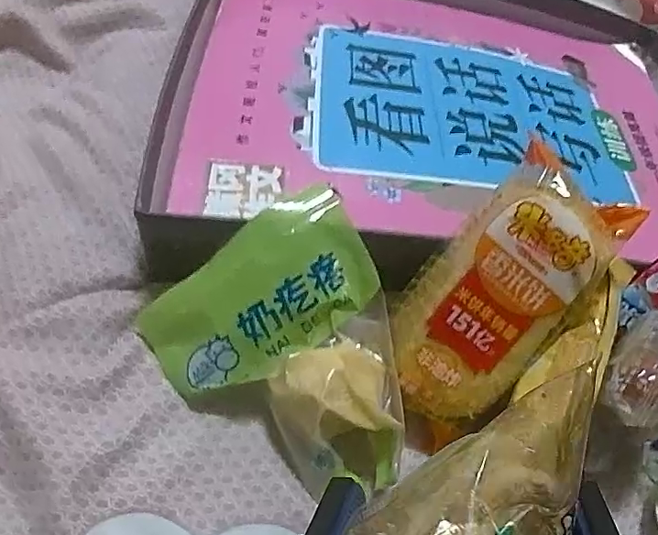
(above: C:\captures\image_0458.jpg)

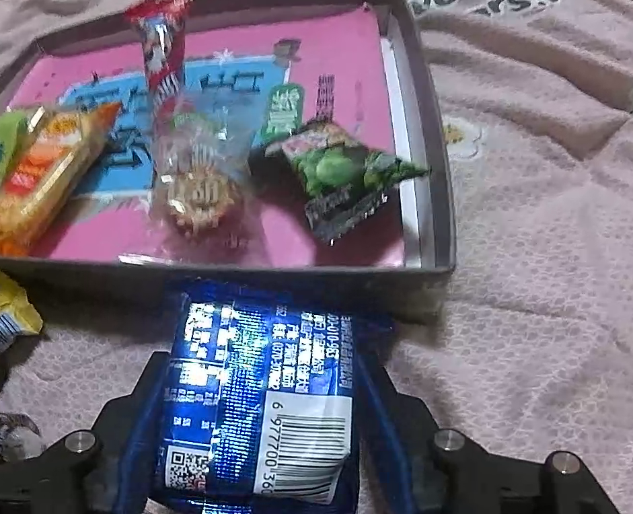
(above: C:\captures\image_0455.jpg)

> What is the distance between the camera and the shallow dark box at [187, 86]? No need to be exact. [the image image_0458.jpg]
24 centimeters
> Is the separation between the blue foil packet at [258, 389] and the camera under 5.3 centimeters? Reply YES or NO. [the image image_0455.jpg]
NO
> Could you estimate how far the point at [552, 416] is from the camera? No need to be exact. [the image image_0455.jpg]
10 centimeters
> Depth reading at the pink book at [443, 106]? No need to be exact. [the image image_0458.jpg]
27 centimeters
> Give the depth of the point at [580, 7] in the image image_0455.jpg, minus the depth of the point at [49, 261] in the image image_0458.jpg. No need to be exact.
5 centimeters
